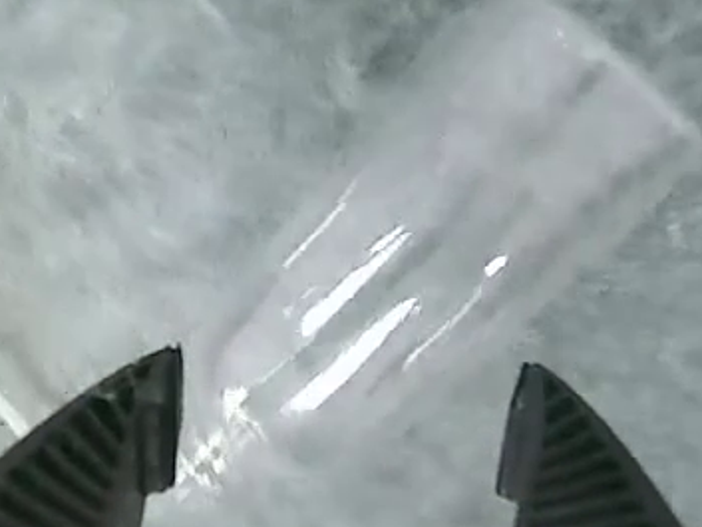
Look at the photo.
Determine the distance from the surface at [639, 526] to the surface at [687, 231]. Approximately 95 mm.
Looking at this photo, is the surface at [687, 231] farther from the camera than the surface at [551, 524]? Yes.
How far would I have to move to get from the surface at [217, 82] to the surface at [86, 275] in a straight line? Approximately 52 mm.
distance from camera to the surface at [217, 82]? Approximately 188 mm.
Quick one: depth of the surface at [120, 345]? Approximately 198 mm.
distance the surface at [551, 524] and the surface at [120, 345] Approximately 123 mm.
